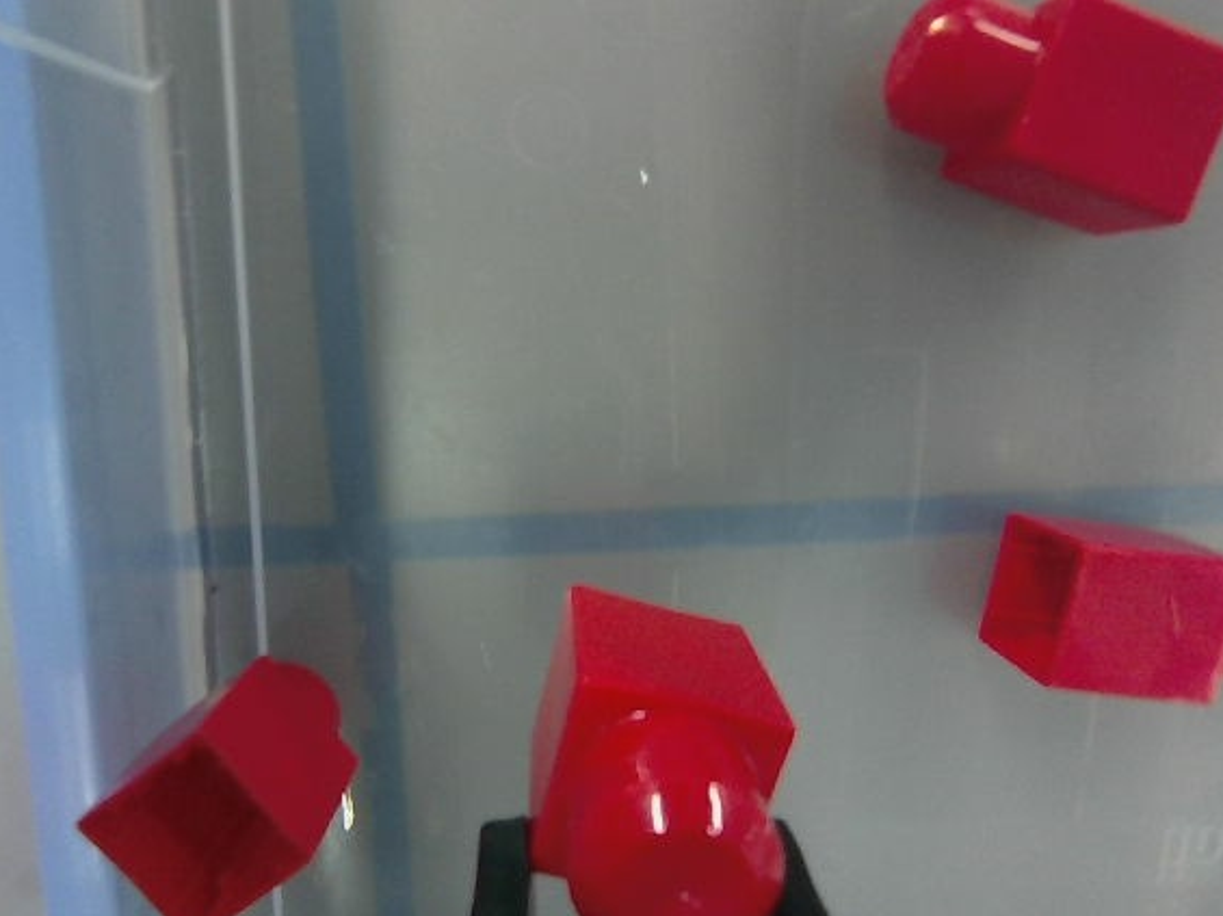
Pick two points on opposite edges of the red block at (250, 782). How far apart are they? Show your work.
True size ~ 5.4 cm
Endpoints: (140, 888), (333, 703)
Size in the image = sqrt((333 - 140)**2 + (888 - 703)**2) = 267 px
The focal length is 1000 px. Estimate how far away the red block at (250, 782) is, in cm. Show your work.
Distance = focal length * true size / size in the image = 1000 * 5.4 / 267 = 20.2 cm
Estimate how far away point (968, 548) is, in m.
0.232
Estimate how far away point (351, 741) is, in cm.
23.7
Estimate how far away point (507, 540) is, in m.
0.228
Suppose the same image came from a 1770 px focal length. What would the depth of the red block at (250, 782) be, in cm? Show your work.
Distance = focal length * true size / size in the image = 1770 * 5.4 / 267 = 35.8 cm
